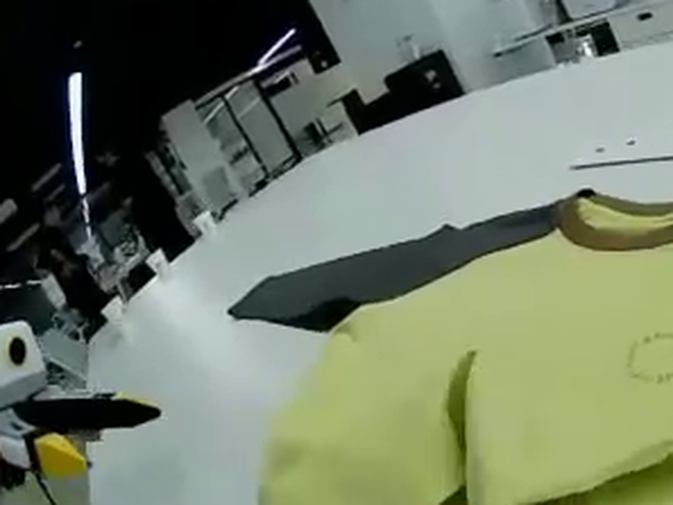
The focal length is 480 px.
**Question:** what is distance of the sweatshirt @ (585,390) to the camera
**Answer:** 0.18 m

**Question:** How much farther from the camera is the surface at (229,198) than the surface at (220,472)?
**Answer:** 5.64 m

**Question:** Figure out whether the surface at (617,361) or the surface at (89,223) is nearer the camera.
**Answer:** The surface at (617,361)

**Question:** What is the depth value of the surface at (372,16)?
**Answer:** 2.89 m

**Question:** Which is nearer to the camera, would you say: the surface at (354,189) or the surface at (656,279)?
**Answer:** The surface at (656,279)

**Question:** What's the 3D distance the sweatshirt @ (585,390) to the surface at (89,223)?
**Answer:** 6.27 m

